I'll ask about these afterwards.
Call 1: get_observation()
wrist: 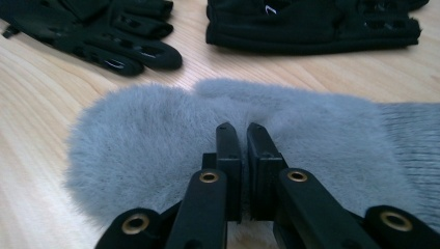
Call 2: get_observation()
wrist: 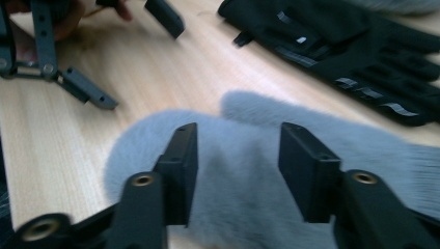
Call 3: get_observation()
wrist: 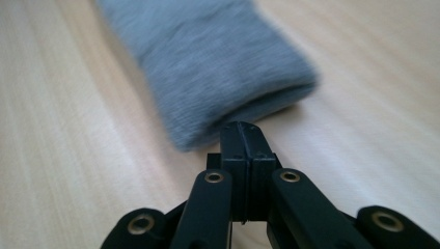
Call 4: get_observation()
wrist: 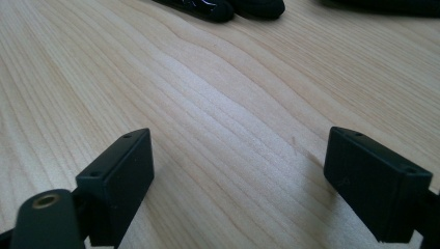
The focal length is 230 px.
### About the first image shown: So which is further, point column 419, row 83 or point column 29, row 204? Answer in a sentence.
Depth comparison of point column 419, row 83 and point column 29, row 204: the farther is point column 419, row 83.

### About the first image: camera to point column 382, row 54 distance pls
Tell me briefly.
Point column 382, row 54 is at a depth of 7.7 inches.

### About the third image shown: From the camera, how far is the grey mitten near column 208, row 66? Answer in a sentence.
The grey mitten near column 208, row 66 lies at roughly 5.0 inches from the camera.

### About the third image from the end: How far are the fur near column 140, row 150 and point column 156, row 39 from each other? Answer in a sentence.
From the fur near column 140, row 150 to point column 156, row 39 it is 4.9 inches.

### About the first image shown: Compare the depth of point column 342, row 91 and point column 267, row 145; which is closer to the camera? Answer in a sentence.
The nearer to the camera, of point column 342, row 91 and point column 267, row 145, is point column 267, row 145.

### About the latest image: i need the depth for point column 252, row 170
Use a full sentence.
The distance from the camera to point column 252, row 170 comes out to 4.1 inches.

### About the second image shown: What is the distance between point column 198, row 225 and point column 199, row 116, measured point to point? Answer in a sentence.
Measured in 3D, the distance from point column 198, row 225 to point column 199, row 116 is 3.0 inches.

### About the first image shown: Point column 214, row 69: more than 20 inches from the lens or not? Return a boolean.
False

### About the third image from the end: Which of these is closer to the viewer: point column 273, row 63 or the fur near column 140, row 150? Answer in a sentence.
Between point column 273, row 63 and the fur near column 140, row 150, the one closer to the camera is the fur near column 140, row 150.

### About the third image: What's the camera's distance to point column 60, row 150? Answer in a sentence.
The z-distance from the camera to point column 60, row 150 is 5.5 inches.

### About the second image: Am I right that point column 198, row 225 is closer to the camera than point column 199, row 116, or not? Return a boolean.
True

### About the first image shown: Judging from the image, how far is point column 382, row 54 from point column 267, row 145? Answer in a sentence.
From point column 382, row 54 to point column 267, row 145 it is 7.0 inches.

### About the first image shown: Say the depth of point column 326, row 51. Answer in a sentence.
From where the picture was taken, point column 326, row 51 is about 7.6 inches away.

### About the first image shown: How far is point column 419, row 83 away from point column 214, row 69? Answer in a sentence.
From point column 419, row 83 to point column 214, row 69 it is 6.5 inches.

